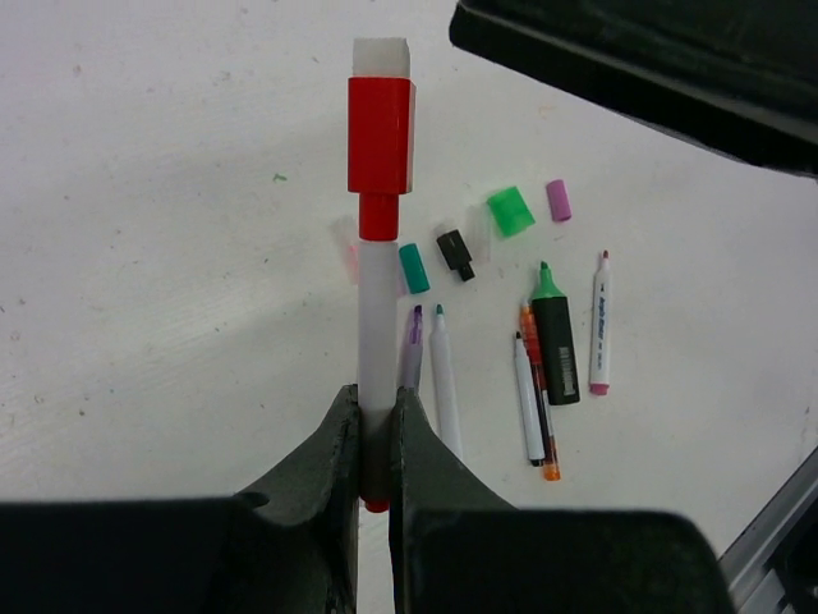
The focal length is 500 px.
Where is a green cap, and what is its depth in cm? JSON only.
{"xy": [509, 210], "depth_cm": 35.0}
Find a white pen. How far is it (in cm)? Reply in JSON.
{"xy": [601, 335], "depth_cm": 36.7}
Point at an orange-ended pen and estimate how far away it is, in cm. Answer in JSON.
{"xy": [527, 316], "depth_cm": 34.3}
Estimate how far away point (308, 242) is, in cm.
29.3
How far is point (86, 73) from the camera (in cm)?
26.0
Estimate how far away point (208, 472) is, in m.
0.246
